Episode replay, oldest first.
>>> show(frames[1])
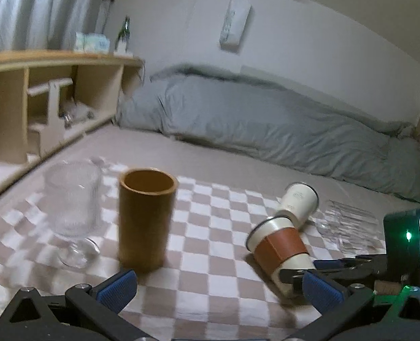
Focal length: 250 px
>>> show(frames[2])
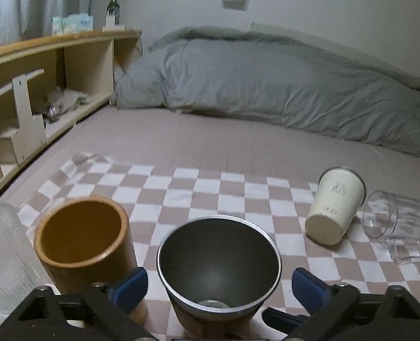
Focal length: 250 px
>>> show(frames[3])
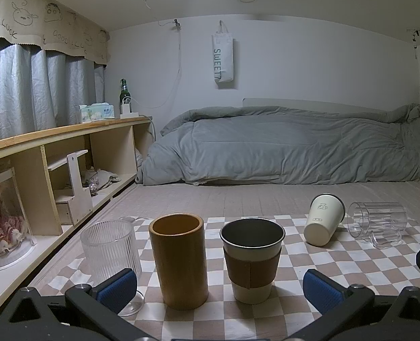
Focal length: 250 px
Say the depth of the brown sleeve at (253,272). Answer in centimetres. 28.9
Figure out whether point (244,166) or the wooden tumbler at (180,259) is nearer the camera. wooden tumbler at (180,259)
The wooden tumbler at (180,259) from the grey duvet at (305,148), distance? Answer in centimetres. 103.5
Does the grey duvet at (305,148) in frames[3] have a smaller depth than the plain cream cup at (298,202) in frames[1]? No
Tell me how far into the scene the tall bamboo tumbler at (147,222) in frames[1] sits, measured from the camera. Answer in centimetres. 27.5
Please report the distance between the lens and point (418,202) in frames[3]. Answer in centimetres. 79.9
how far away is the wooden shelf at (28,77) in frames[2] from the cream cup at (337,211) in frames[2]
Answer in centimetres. 70.2
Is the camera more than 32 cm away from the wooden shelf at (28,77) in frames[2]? Yes
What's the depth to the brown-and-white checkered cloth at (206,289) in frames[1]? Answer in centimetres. 29.9
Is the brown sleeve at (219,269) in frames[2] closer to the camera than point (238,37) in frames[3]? Yes
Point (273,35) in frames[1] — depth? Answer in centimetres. 132.4
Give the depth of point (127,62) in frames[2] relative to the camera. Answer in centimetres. 121.7
